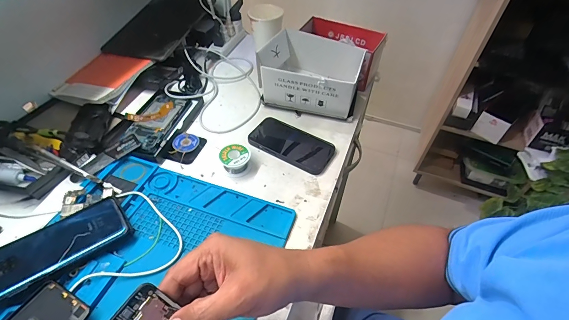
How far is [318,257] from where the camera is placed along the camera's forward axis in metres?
0.307

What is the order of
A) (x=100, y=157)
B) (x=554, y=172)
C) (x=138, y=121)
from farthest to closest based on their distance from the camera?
(x=554, y=172) > (x=138, y=121) > (x=100, y=157)

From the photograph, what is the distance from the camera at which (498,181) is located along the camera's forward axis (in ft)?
3.940

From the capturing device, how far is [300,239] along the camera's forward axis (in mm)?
444

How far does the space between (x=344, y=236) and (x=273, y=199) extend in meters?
0.873

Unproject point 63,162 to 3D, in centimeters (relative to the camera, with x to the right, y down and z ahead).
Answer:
(-34.7, 0.5, 48.6)

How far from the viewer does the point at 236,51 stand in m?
0.827

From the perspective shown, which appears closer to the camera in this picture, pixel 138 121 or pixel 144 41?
pixel 138 121

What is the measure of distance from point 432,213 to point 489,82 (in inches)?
23.72

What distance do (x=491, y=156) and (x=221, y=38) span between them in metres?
1.094

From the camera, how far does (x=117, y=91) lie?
0.599 meters

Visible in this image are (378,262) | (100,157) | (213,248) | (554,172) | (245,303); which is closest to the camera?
(245,303)

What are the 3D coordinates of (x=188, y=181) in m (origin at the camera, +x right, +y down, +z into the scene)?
(-0.155, 0.035, 0.502)

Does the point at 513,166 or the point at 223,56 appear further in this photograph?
the point at 513,166

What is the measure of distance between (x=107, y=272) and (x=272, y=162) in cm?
28.5

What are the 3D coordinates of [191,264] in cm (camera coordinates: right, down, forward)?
(-8.3, 9.3, 27.7)

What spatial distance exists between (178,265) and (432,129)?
1.608 metres

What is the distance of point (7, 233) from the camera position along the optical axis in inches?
17.12

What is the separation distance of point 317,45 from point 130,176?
1.399 ft

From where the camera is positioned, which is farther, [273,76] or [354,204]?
[354,204]

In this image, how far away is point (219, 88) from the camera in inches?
26.96

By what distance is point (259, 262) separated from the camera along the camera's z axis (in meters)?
0.273

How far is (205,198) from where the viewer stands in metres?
0.479
